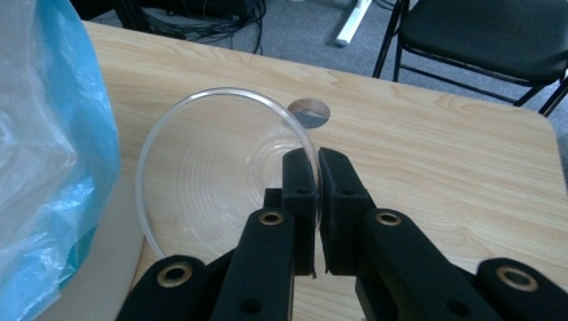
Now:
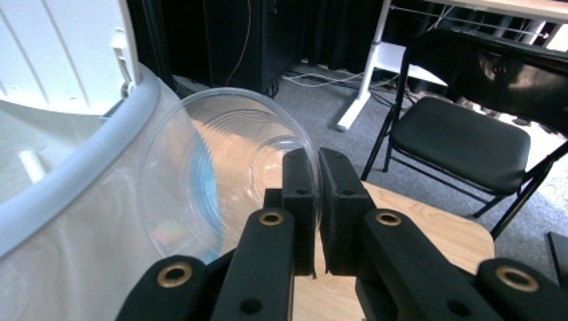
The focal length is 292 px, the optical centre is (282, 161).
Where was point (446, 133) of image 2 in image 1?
[468, 20]
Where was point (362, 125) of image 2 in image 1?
[364, 36]
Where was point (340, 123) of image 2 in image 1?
[340, 37]
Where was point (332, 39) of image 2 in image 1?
out of view
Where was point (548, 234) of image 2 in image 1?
out of view
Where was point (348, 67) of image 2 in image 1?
out of view
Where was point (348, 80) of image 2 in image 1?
out of view
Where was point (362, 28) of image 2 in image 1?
out of view
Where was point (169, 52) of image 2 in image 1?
out of view
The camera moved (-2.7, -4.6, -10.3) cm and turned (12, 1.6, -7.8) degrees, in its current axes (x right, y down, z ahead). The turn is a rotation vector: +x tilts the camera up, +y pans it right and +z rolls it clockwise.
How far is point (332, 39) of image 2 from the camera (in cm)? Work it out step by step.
Same point in image 1: out of view, so can't triangulate
Depth ≈ 206.4 cm
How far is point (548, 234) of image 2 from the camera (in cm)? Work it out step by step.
Same point in image 1: out of view, so can't triangulate
Depth ≈ 120.0 cm
